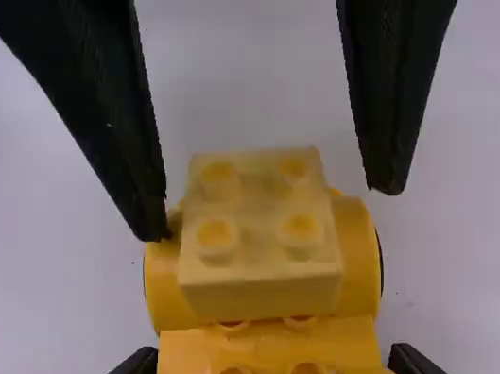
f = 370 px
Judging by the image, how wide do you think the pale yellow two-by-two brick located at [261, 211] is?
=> 3.3 centimeters.
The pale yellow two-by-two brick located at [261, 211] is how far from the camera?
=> 8.1 centimeters.
